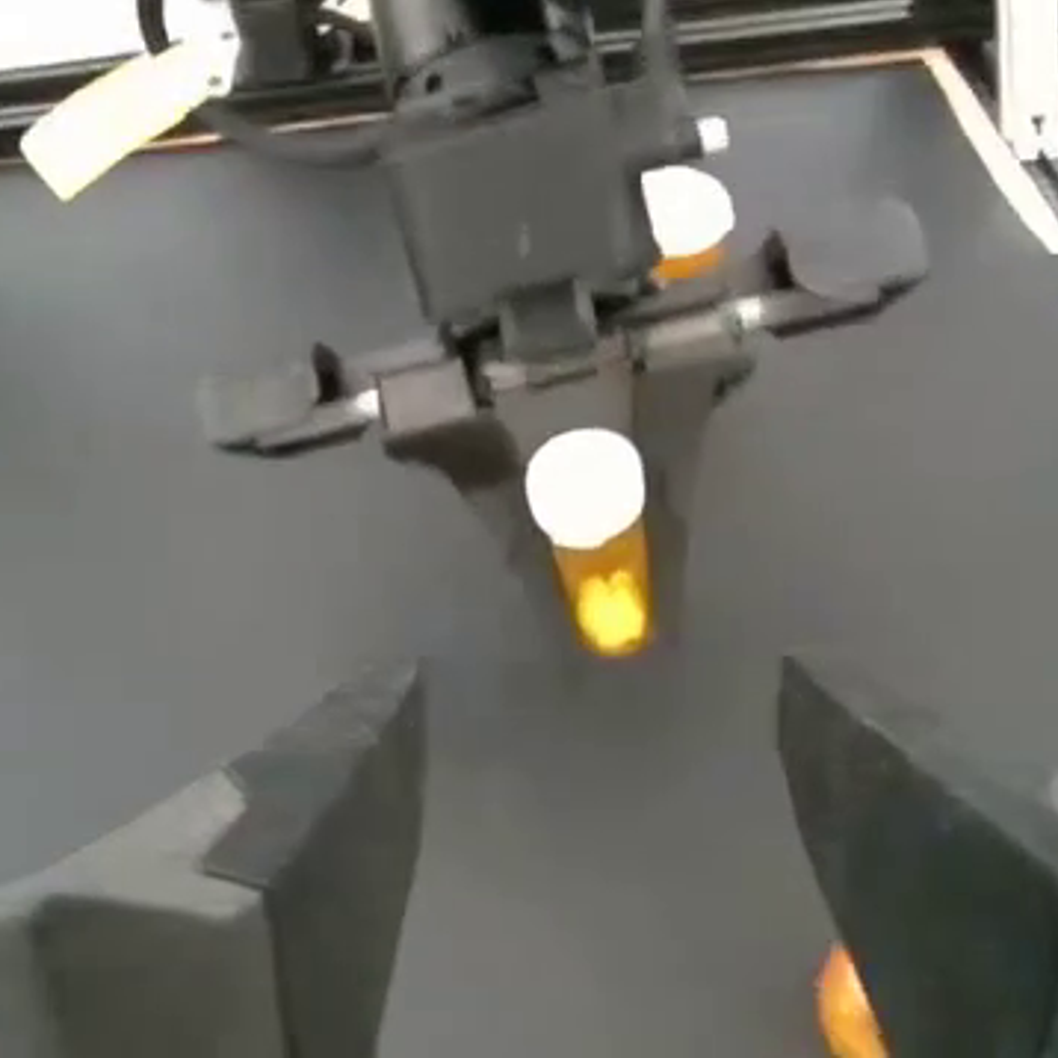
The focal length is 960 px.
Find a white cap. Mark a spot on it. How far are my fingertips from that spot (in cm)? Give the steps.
Where the fingertips would meet: at (597, 704), depth ≈ 11.0 cm
White cap: at (589, 465), depth ≈ 22.0 cm
Forward = object depth - fingertip depth = 22.0 - 11.0 = 11.0 cm
Right of the fingertips ≈ 0.9 cm
Down from the fingertips ≈ -3.5 cm
Total distance = √(forward² + right² + down²) = √(11.0² + 0.9² + (-3.5)²) = 11.6 cm
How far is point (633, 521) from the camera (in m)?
0.216
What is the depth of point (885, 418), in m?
0.365
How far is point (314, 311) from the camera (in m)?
0.435
